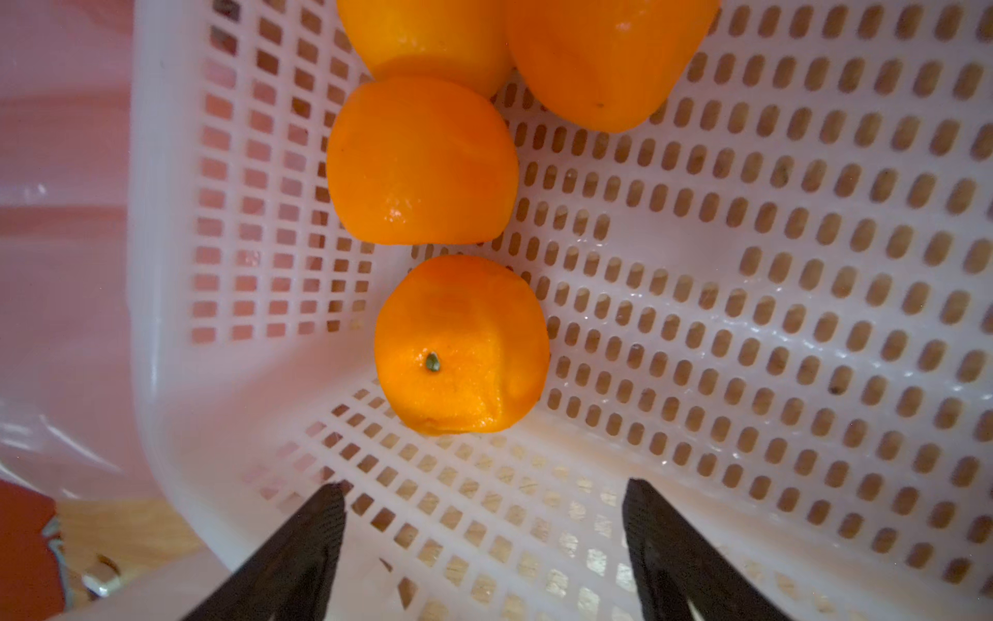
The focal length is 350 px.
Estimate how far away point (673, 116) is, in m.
0.141
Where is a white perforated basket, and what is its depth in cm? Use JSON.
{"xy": [750, 251], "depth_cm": 13.5}
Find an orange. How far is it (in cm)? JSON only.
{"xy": [460, 350], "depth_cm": 12.9}
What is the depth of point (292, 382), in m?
0.164
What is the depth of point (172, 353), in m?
0.136
